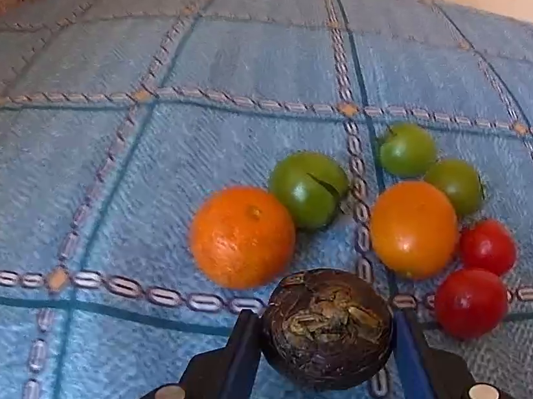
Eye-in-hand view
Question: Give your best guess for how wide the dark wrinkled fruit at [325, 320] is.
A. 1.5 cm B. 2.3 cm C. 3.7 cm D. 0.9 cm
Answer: C.

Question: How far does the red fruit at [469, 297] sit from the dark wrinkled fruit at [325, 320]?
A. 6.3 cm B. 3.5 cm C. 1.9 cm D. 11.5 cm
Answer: A.

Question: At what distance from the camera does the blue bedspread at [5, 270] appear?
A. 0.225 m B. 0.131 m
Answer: B.

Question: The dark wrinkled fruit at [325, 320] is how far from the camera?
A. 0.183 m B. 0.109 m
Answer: B.

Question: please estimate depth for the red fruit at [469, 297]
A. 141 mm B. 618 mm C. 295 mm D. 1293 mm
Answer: A.

